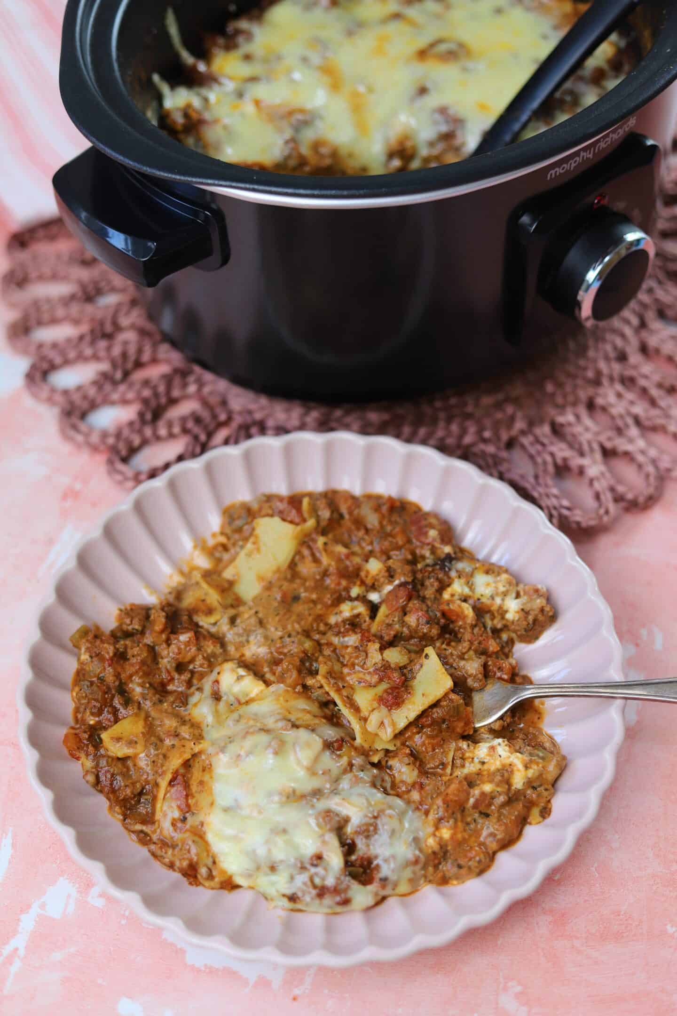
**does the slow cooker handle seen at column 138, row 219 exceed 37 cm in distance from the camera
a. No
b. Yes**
b

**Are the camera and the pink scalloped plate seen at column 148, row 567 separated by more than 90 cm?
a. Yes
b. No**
b

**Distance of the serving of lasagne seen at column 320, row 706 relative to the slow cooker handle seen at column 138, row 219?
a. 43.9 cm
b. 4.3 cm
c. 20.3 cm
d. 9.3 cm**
c

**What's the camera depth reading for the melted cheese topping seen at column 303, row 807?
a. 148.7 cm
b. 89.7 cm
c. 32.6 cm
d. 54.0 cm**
d

